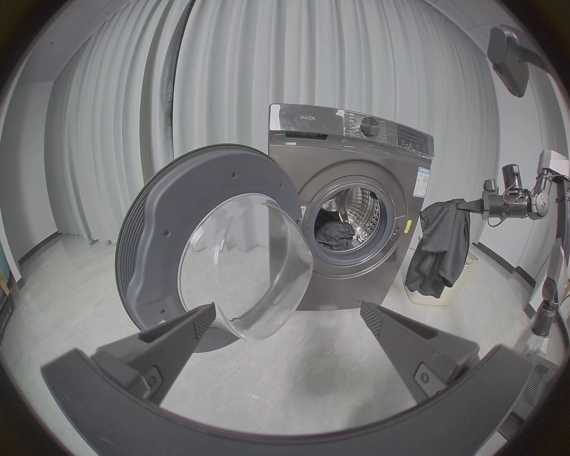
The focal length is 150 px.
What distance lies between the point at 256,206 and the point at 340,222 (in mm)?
533

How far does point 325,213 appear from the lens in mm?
801

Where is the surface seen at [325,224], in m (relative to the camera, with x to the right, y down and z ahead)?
(0.202, -0.012, 0.752)

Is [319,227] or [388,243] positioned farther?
[319,227]

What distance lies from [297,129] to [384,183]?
333 mm

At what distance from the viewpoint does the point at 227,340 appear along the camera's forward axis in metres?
0.291

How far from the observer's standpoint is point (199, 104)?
723 mm

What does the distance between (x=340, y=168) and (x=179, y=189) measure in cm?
43.2

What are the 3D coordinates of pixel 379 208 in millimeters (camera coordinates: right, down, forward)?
(354, -69, 520)

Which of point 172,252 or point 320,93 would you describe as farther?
point 320,93

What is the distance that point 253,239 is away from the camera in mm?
313

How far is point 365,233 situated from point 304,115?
0.556 meters

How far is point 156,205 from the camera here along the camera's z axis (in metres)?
0.146

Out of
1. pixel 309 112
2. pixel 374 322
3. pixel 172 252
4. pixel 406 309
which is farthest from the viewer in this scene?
pixel 406 309

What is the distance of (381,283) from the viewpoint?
2.057ft

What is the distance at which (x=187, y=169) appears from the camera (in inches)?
6.65

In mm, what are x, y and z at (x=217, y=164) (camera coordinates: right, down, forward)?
(-95, -89, 199)

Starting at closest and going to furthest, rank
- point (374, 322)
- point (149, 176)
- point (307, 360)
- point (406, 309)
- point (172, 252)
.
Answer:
point (374, 322) < point (172, 252) < point (307, 360) < point (406, 309) < point (149, 176)

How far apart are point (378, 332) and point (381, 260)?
61.6cm

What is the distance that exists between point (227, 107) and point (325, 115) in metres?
0.741

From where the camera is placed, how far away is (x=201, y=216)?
0.664ft

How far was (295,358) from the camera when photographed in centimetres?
48.7

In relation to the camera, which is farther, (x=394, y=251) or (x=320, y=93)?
(x=320, y=93)
